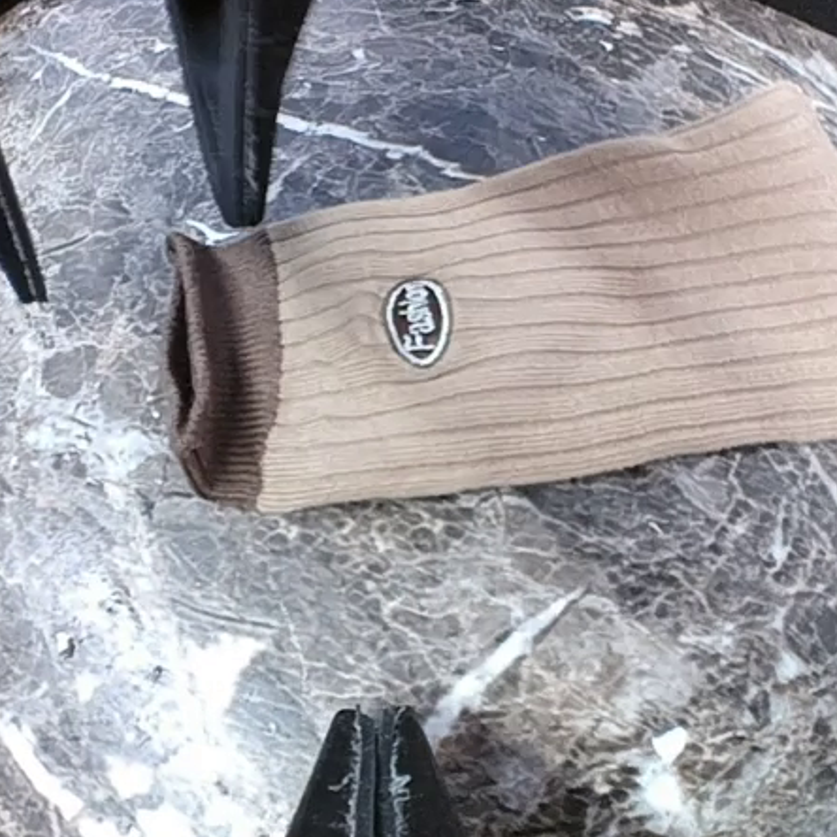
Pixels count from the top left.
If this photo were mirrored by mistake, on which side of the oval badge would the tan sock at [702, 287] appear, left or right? left
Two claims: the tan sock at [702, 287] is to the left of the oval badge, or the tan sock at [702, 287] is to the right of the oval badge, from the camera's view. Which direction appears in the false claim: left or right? left
